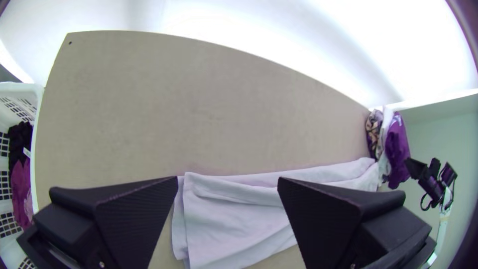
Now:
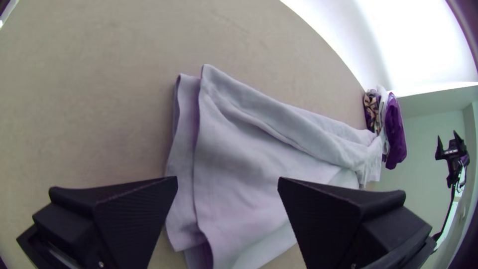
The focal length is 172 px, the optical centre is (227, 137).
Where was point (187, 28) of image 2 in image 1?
[175, 136]
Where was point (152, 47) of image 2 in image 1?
[155, 156]
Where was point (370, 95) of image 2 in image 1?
[372, 120]
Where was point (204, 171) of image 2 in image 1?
[189, 224]
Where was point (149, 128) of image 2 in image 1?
hidden
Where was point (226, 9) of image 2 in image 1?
[205, 103]
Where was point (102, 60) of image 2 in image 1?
[130, 168]
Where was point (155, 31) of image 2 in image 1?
[155, 144]
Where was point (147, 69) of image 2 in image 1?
[155, 171]
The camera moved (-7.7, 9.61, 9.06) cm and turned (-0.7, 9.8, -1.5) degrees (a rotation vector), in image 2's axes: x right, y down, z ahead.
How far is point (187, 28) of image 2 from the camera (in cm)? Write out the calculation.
Same point in image 1: (175, 136)
Lens distortion: too large to triangulate
Depth ≈ 13.7 cm
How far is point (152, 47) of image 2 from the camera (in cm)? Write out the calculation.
Same point in image 1: (155, 156)
Lens distortion: too large to triangulate
Depth ≈ 11.8 cm
